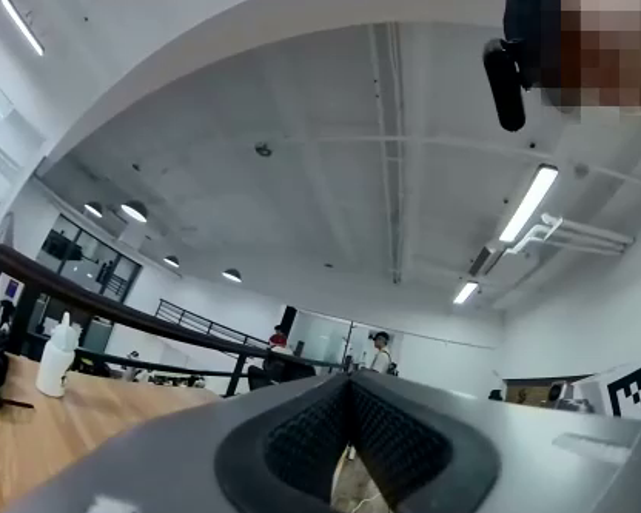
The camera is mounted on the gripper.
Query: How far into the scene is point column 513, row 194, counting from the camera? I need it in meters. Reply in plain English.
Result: Around 2.29 m.
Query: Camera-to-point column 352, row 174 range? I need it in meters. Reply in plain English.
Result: It's roughly 3.16 m from the lens.
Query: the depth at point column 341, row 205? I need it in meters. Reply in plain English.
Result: I'd say 3.86 m.
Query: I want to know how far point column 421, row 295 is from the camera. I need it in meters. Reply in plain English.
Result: 5.36 m, roughly.
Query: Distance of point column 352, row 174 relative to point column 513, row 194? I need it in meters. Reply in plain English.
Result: About 2.18 m apart.
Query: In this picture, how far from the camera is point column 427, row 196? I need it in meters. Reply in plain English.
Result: About 2.96 m.
